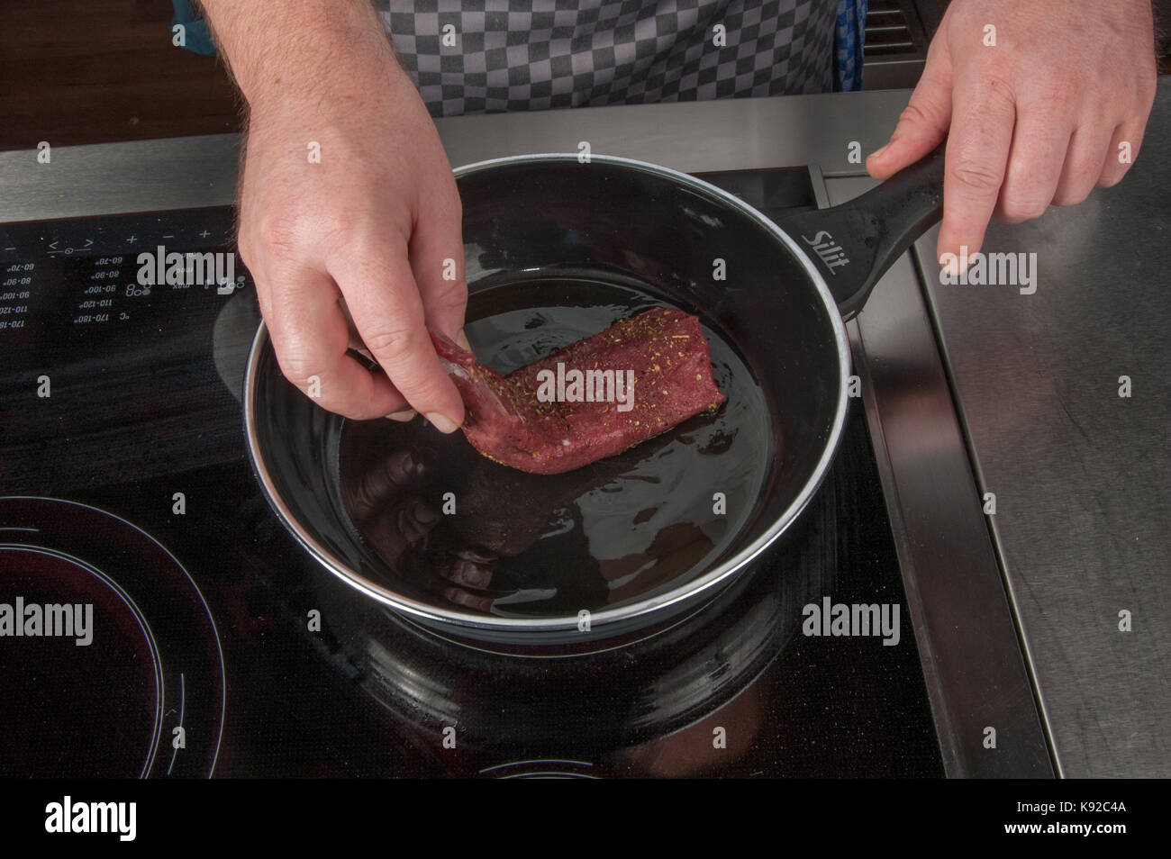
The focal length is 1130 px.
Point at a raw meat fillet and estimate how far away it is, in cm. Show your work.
Pixel: (584, 420)
Edge pixels: (464, 422), (710, 364)
Span in the image = √((710 − 464)² + (422 − 364)²) = 253 px
Actual span ≈ 12.0 cm
Depth = focal length × actual span / span in the image = 1130 × 12.0 / 253 = 53.6 cm
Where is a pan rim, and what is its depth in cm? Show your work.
Pixel: (623, 611)
Edge pixels: (319, 559), (843, 330)
Span in the image = √((843 − 319)² + (559 − 330)²) = 572 px
Actual span ≈ 22.6 cm
Depth = focal length × actual span / span in the image = 1130 × 22.6 / 572 = 44.6 cm
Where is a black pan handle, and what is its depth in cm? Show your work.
Pixel: (870, 230)
Edge pixels: (819, 270), (943, 172)
Span in the image = √((943 − 819)² + (270 − 172)²) = 158 px
Actual span ≈ 7.2 cm
Depth = focal length × actual span / span in the image = 1130 × 7.2 / 158 = 51.5 cm
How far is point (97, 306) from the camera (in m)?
0.573
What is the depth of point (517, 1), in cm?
63.5
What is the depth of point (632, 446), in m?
0.545
